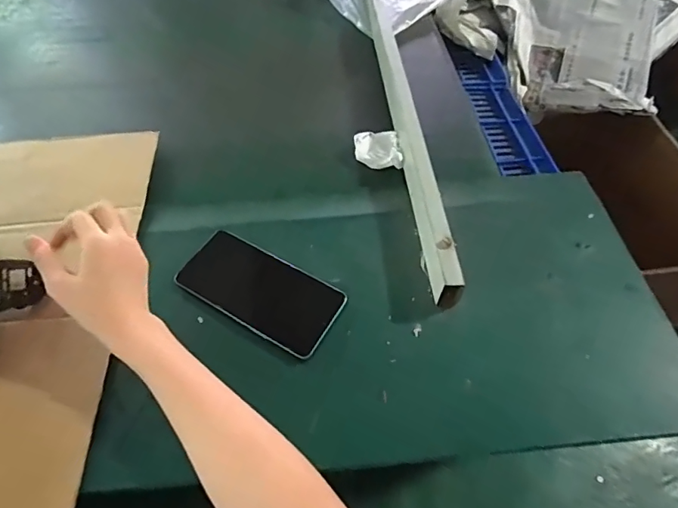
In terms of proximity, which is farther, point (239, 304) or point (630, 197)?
point (630, 197)

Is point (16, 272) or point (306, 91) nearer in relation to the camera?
point (16, 272)

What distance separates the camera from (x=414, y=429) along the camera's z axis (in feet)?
1.33

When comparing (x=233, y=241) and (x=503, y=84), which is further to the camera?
(x=503, y=84)

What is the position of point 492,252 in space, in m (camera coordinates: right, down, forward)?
(0.161, -0.005, 0.502)

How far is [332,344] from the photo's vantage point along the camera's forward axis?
17.53 inches

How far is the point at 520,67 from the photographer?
87.0 centimetres

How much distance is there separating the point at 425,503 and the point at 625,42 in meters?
0.97

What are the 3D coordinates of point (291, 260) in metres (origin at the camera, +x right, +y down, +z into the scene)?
(-0.050, 0.004, 0.497)

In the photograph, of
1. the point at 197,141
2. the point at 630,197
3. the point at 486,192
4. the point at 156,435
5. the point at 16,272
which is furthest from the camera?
the point at 630,197

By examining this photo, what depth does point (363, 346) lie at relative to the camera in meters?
0.45

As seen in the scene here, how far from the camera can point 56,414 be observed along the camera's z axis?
0.42 metres

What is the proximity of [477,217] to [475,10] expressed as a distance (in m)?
0.58

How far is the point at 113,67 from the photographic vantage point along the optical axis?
2.520 ft

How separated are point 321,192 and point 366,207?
0.06 metres

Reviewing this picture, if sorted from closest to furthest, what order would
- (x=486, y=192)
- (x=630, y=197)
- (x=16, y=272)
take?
(x=16, y=272) → (x=486, y=192) → (x=630, y=197)

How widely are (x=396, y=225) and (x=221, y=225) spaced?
198 mm

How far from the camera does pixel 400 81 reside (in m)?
0.60

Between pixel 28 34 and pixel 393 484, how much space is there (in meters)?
1.11

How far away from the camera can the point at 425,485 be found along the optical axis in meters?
1.03

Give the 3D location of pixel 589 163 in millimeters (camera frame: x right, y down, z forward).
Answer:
(518, -193, 971)

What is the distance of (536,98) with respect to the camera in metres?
0.86

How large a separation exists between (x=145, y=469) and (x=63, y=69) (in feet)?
2.15
